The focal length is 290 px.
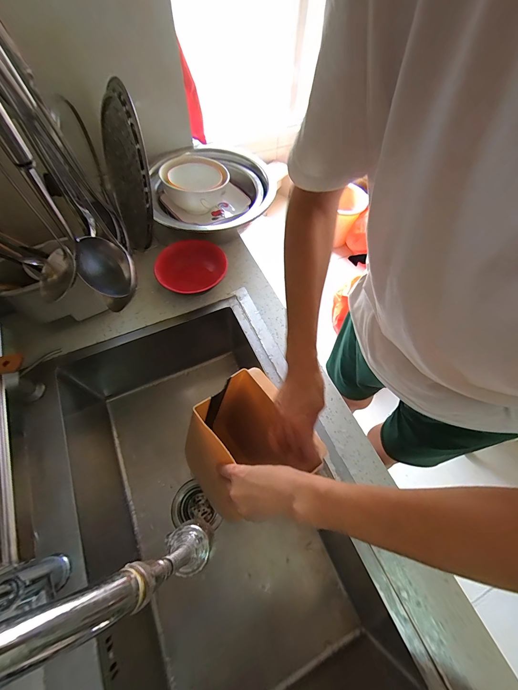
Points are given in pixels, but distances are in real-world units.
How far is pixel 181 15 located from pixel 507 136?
1043 millimetres

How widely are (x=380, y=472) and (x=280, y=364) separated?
0.243 meters

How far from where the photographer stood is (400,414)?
2.063ft

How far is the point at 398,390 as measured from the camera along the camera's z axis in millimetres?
441

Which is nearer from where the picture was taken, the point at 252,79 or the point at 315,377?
the point at 315,377

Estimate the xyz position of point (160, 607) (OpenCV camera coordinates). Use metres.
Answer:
(-0.182, 0.484, 0.527)

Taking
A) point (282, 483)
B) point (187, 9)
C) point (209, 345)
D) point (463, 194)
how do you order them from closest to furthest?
point (463, 194), point (282, 483), point (209, 345), point (187, 9)

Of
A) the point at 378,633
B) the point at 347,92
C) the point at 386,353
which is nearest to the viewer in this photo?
the point at 347,92

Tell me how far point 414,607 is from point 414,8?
0.597 m

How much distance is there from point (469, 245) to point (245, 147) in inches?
64.97

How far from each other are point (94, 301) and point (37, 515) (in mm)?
352

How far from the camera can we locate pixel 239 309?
603 mm

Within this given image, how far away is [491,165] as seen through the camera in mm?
170

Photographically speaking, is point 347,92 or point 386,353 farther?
point 386,353

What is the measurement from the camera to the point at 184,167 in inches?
25.58

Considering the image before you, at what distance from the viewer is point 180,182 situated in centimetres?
63.4

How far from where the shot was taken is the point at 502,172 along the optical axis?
0.544ft

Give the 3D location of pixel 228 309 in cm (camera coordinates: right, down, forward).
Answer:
(-6.6, -7.6, 60.9)

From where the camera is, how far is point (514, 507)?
8.64 inches

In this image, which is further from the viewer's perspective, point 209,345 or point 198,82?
point 198,82

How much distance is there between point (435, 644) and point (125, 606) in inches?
17.00

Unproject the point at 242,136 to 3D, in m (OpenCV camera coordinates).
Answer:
(-0.084, -1.067, 1.458)

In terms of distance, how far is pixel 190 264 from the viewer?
60.5 centimetres
